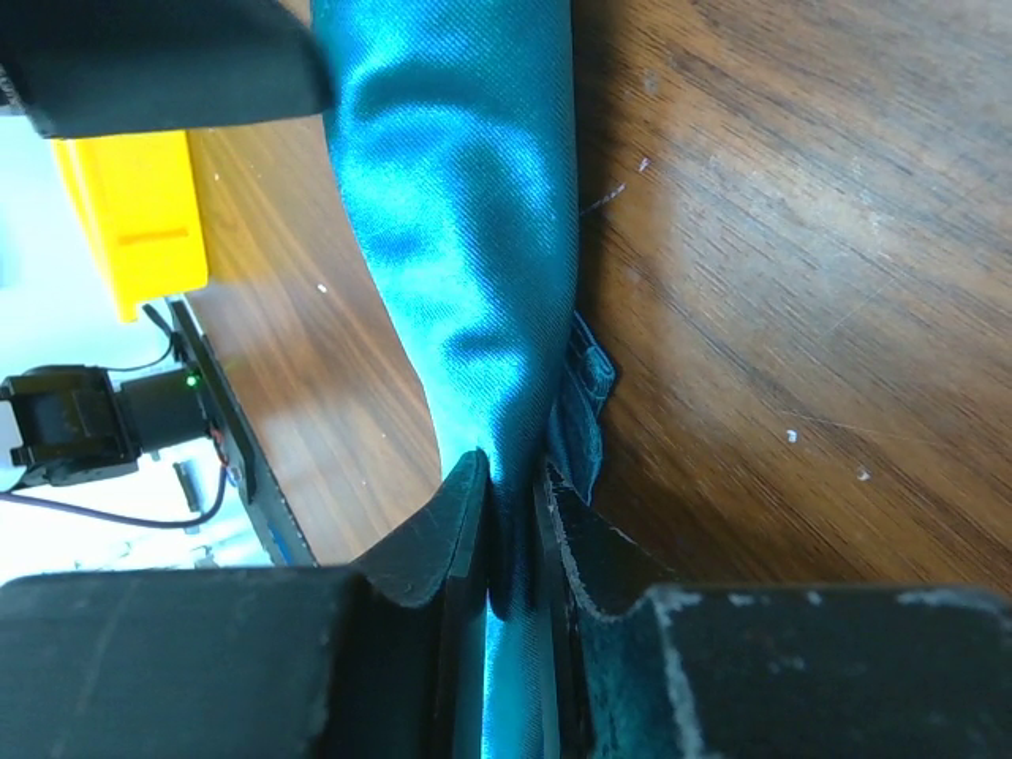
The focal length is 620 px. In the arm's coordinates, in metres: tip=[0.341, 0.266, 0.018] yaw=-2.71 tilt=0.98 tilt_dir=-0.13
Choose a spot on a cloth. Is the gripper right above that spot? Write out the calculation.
Cloth: at (451, 133)
Going straight down, the gripper lands at: (551, 448)
Gap right in the picture ~ -0.002 m
Gap up in the picture ~ 0.074 m
Picture right, in the arm's axes = (cos(yaw), sin(yaw)) = (cos(-2.71), sin(-2.71)) = (-0.908, -0.418)
Picture up, in the arm's axes = (-sin(yaw), cos(yaw)) = (0.418, -0.908)
Move = gap right * picture right + gap up * picture up = -0.002 * (-0.908, -0.418) + 0.074 * (0.418, -0.908) = (0.033, -0.066) m
Goal = tip + move = (0.341, 0.266) + (0.033, -0.066) = (0.374, 0.200) m
Length of the move = sqrt(0.033**2 + (-0.066)**2) = 0.074 m
Lined up (within 0.02 m)? 0.074 >= 0.02, so no
